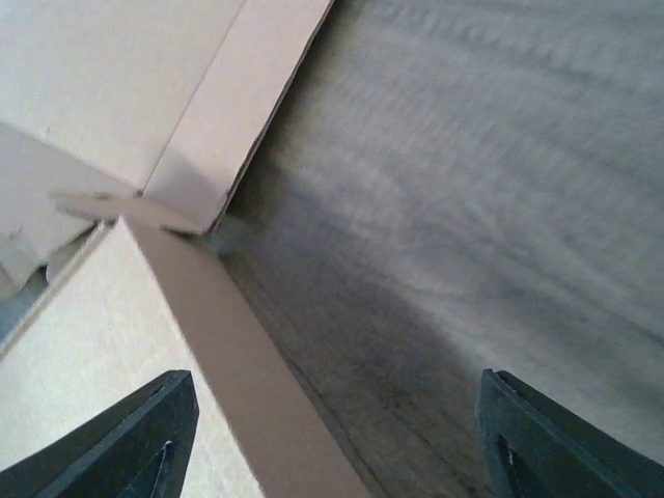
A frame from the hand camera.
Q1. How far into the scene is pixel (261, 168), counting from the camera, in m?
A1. 0.213

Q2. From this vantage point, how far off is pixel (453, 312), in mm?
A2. 151

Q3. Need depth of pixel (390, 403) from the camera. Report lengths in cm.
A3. 15.3

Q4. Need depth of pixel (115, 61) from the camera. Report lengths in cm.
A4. 25.0

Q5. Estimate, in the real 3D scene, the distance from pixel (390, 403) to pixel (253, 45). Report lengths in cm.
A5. 19.2

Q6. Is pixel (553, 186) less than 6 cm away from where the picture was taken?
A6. no

